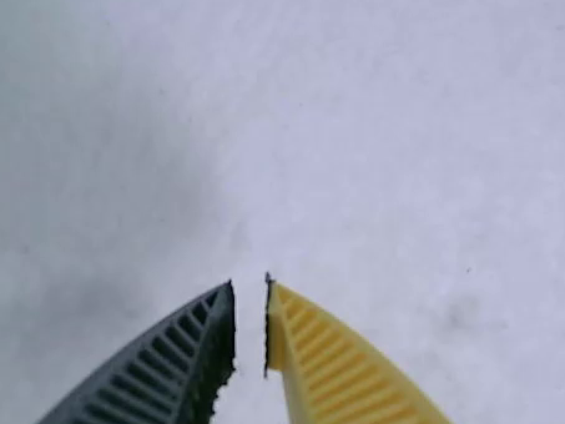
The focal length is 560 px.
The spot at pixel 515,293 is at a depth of 17 centimeters.
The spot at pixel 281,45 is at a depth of 16 centimeters.
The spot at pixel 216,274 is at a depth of 15 centimeters.
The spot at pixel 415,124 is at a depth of 17 centimeters.
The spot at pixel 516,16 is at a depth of 18 centimeters.
